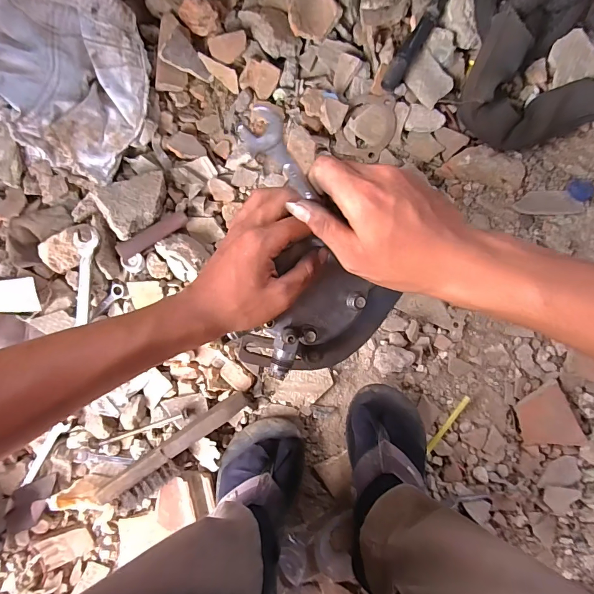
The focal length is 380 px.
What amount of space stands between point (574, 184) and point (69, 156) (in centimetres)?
69.2

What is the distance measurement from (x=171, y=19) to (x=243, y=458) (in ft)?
1.953

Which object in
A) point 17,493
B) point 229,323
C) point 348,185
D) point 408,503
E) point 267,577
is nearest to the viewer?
point 348,185

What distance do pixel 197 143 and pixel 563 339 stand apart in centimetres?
50.5

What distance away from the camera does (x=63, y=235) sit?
498mm

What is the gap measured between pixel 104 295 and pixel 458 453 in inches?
21.35

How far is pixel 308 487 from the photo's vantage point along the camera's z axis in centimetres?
53.1

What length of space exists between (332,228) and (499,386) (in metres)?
0.406

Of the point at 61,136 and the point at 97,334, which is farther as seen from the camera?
the point at 61,136

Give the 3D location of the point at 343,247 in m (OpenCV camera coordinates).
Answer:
(0.033, -0.035, 0.274)

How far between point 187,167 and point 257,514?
0.463m

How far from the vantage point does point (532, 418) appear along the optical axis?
52.4 cm

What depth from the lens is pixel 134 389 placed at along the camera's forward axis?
512mm

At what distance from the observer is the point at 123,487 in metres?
0.479

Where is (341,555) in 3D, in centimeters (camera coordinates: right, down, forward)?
(6.1, 35.3, 50.4)

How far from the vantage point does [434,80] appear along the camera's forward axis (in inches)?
20.65

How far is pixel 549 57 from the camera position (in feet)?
1.728

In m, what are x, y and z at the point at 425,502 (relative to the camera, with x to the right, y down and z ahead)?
(0.136, 0.219, 0.395)

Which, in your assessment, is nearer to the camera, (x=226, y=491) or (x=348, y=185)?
(x=348, y=185)

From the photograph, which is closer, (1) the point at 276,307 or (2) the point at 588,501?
(1) the point at 276,307

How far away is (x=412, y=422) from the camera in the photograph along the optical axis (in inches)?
20.07

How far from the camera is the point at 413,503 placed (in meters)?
0.397

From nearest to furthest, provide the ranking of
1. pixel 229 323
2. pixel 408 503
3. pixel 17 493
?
pixel 229 323, pixel 408 503, pixel 17 493
